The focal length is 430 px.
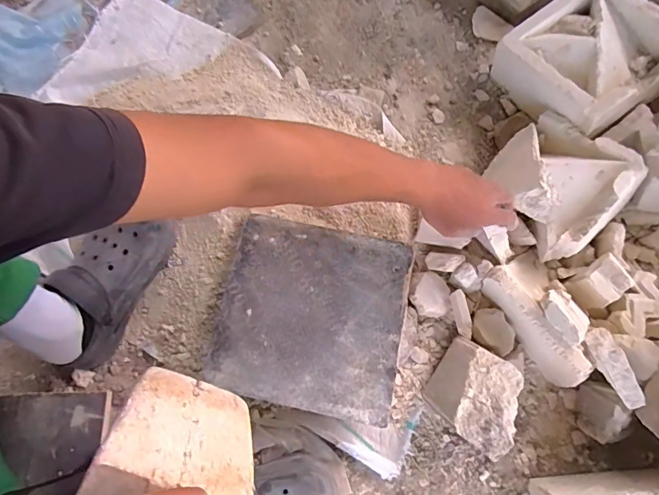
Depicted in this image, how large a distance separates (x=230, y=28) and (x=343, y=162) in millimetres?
595

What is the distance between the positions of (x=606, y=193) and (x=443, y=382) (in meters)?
0.330

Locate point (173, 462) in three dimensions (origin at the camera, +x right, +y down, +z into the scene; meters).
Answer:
(-0.104, 0.142, 0.283)

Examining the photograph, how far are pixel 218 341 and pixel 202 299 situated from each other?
0.267ft

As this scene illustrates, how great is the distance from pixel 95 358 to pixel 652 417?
0.743 metres

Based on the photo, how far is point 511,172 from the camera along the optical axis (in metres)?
0.612

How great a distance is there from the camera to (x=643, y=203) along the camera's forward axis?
2.074ft

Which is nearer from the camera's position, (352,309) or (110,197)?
(110,197)

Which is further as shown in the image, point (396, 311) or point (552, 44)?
point (552, 44)

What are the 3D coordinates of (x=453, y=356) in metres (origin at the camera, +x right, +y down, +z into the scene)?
(0.168, 0.147, 0.575)

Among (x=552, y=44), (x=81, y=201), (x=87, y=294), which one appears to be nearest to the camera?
(x=81, y=201)

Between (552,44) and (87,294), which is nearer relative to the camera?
(87,294)

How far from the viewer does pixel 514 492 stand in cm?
57.1

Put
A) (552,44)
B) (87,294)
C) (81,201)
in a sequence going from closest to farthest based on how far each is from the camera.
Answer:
(81,201) < (87,294) < (552,44)

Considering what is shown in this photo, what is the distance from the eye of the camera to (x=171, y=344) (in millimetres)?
619

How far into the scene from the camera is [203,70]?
0.760 meters

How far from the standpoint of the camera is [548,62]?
0.640 metres

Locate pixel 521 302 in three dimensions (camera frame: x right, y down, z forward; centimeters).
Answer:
(25.2, 7.2, 55.8)

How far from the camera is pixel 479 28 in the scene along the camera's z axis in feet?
2.497

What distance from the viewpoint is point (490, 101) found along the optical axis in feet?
2.400

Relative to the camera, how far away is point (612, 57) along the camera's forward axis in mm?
629

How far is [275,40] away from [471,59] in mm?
358

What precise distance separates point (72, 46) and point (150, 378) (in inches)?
27.60
